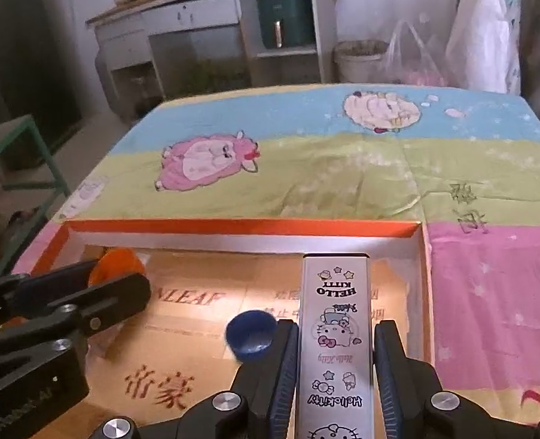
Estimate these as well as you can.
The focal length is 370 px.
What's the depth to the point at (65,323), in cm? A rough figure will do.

About 11 cm

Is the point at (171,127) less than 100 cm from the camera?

Yes

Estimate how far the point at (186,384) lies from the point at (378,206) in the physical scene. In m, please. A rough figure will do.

About 0.19 m

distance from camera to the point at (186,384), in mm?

About 193 mm

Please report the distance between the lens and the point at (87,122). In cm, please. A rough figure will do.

About 253 cm

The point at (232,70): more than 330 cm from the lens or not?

No

